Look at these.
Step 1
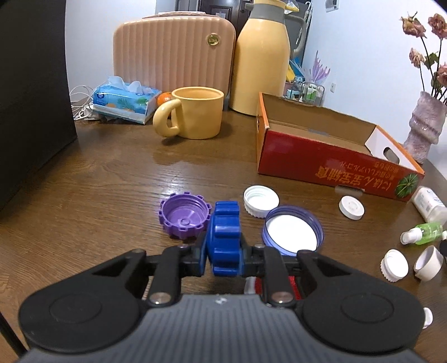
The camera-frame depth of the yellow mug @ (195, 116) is 34.1 centimeters.
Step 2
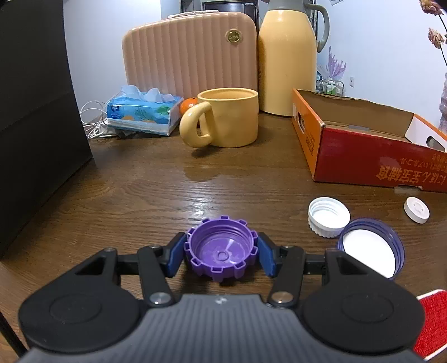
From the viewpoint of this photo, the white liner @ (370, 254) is 14.4 centimeters away.
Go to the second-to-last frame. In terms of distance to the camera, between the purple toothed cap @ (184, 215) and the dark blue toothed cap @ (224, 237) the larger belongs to the purple toothed cap.
